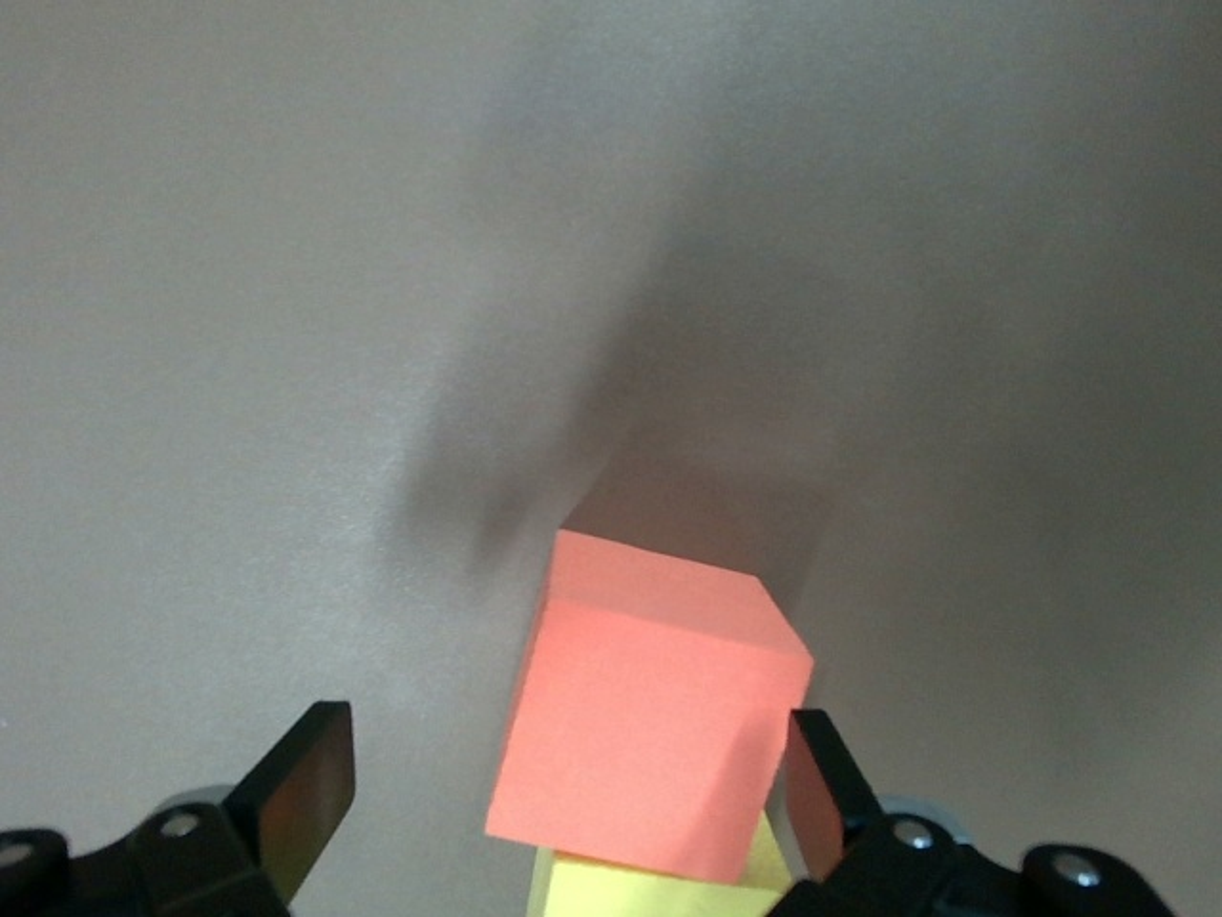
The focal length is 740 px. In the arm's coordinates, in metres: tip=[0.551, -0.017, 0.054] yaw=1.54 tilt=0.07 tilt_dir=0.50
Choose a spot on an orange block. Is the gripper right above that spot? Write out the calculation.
Orange block: pixel (663, 679)
Spot straight below the gripper: (570, 741)
Error right in the picture ≈ 0.022 m
Error up in the picture ≈ 0.015 m
Picture right, in the arm's axes = (cos(yaw), sin(yaw)) = (cos(1.54), sin(1.54)) = (0.031, 1.000)
Picture up, in the arm's axes = (-sin(yaw), cos(yaw)) = (-1.000, 0.031)
Move = error right · picture right + error up · picture up = 0.022 · (0.031, 1.000) + 0.015 · (-1.000, 0.031) = (-0.014, 0.022) m
Goal = tip + move = (0.551, -0.017) + (-0.014, 0.022) = (0.537, 0.005) m
Distance to move = √((-0.014)² + 0.022²) = 0.026 m
Lined up (within 0.02 m)? 0.026 ≥ 0.02, so no
